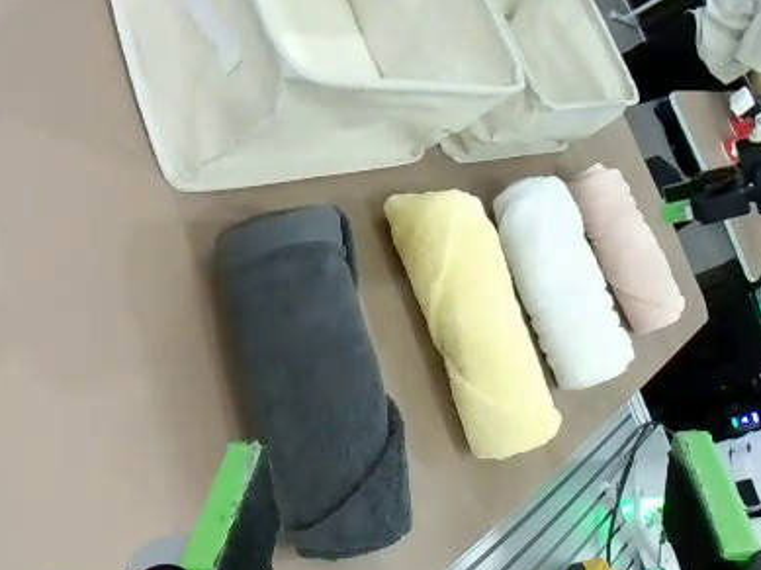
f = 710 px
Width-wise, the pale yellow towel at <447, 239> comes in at 7.2 cm.
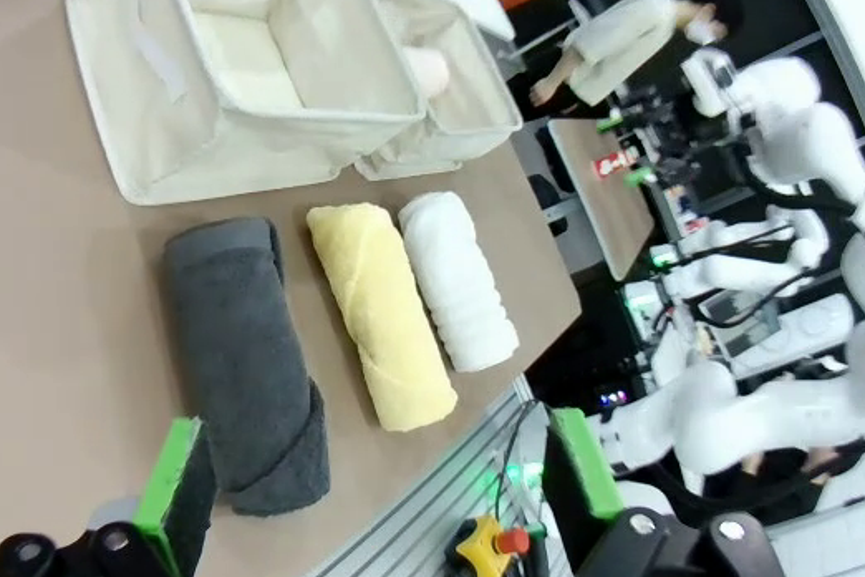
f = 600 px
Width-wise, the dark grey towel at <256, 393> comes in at 8.3 cm.
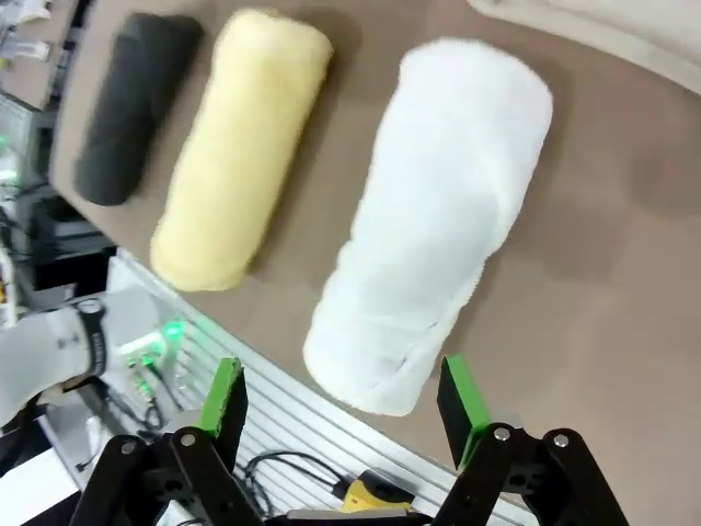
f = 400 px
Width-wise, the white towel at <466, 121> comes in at 7.2 cm.
